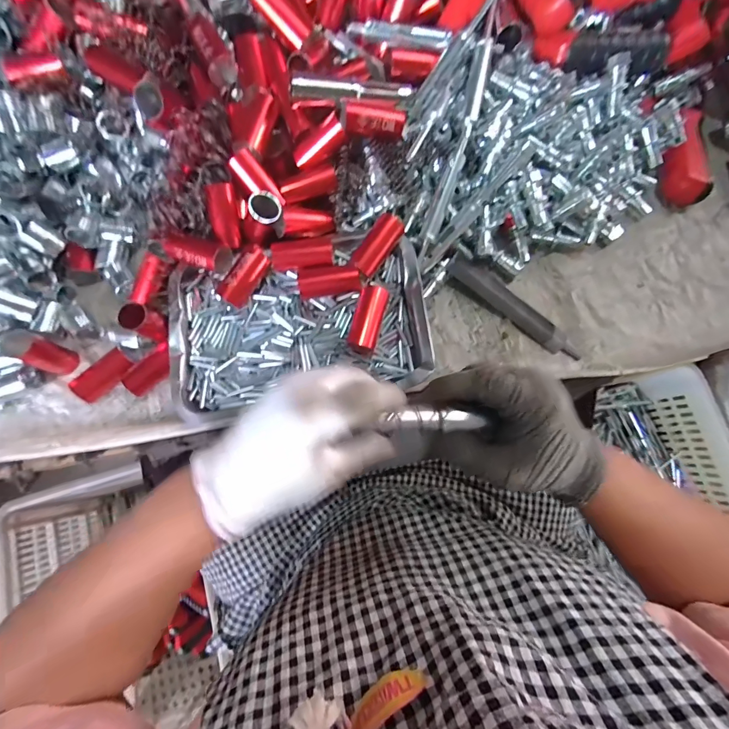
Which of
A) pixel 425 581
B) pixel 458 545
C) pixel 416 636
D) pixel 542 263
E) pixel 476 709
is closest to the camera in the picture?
pixel 476 709

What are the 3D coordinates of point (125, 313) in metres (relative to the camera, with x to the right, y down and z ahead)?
(-0.228, -0.049, 0.357)

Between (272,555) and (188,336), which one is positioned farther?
(272,555)

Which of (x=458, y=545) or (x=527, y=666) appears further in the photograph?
(x=458, y=545)

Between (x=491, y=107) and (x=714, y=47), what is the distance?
316 mm

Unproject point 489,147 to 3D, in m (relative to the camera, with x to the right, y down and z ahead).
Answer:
(0.126, -0.220, 0.379)

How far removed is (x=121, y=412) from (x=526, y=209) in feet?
1.549

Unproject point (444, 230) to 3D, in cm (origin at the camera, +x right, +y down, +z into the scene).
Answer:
(8.3, -13.8, 38.6)

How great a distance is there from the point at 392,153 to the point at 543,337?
0.245 meters

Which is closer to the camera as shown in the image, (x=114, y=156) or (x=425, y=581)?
(x=425, y=581)

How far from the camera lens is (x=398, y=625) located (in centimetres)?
21.7

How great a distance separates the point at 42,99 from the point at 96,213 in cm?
10.5

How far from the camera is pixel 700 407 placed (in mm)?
679

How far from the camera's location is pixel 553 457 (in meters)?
0.245

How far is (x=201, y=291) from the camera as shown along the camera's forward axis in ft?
1.300

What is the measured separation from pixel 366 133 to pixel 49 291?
37.4 cm

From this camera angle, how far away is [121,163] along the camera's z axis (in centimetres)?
41.5

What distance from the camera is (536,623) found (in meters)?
0.215

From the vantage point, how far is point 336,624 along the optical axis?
0.750 feet

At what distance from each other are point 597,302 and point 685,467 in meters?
0.585

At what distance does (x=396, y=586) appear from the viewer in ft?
0.801

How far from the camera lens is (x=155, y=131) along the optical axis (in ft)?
1.253

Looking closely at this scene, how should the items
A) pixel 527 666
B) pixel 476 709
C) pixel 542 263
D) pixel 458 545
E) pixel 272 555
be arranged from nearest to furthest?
pixel 476 709 → pixel 527 666 → pixel 458 545 → pixel 542 263 → pixel 272 555
